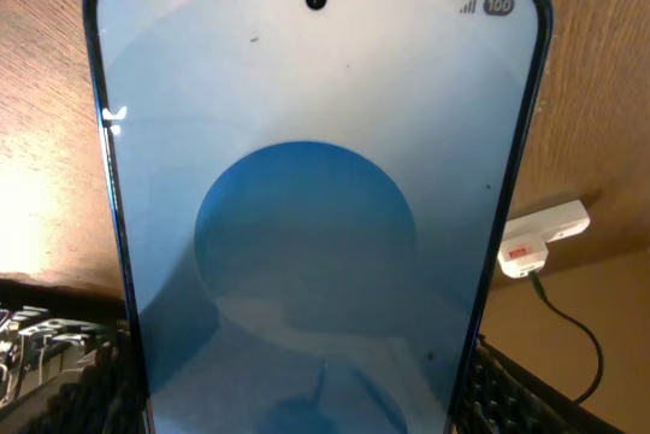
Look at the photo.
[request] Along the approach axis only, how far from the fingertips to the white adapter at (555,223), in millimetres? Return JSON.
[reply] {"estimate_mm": 326}
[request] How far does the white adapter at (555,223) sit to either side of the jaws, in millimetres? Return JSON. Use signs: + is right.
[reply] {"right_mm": 282}
